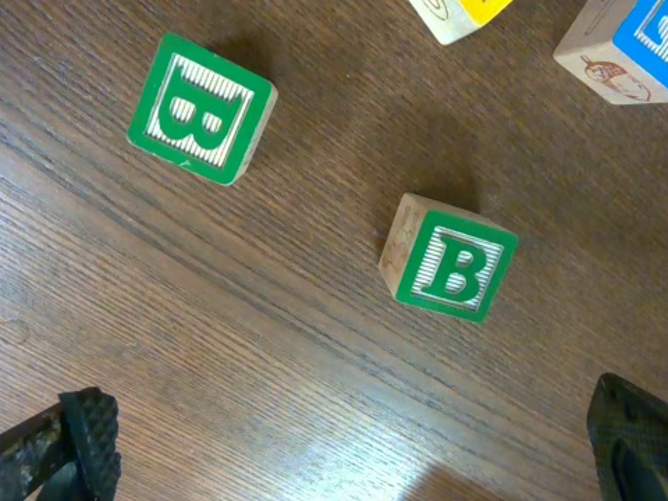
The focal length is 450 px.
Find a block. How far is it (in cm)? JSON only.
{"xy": [206, 99], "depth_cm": 11.7}
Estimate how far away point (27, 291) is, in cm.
15.8
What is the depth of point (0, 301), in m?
0.158
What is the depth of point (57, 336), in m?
0.163
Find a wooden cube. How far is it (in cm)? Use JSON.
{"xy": [451, 22], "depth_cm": 12.8}
